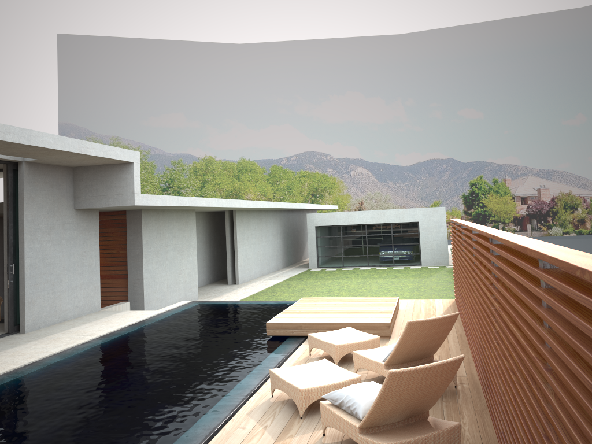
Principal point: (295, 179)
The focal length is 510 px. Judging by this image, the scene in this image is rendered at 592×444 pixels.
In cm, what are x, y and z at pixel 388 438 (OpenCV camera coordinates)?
(69, 194, 382)

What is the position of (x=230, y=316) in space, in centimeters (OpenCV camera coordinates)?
(-132, 278, 1035)

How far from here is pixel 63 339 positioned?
29.5 ft

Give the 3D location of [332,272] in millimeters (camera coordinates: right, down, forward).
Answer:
(1711, 4330, 23815)

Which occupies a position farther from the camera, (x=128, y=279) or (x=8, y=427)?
(x=128, y=279)

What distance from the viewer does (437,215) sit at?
24408 millimetres

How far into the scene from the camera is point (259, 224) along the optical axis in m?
23.3

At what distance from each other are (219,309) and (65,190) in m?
4.20

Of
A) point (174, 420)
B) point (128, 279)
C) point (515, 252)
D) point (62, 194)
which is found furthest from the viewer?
point (128, 279)

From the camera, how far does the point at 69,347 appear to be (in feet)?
27.4

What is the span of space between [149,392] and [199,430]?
4.55 ft

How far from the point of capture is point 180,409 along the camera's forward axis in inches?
211

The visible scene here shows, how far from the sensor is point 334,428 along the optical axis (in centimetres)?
465

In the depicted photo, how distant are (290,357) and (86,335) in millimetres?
4298

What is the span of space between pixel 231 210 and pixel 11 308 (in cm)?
1147

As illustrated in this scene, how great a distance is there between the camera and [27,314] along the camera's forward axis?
9708 millimetres

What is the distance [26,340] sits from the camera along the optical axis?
9.04 m

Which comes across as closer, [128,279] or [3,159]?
[3,159]

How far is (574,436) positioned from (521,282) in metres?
0.94

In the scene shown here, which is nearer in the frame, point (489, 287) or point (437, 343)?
point (489, 287)

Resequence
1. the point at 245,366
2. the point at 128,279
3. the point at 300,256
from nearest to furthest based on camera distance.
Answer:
the point at 245,366
the point at 128,279
the point at 300,256

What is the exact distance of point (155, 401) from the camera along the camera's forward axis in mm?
5608

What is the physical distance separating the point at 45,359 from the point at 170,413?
3478mm
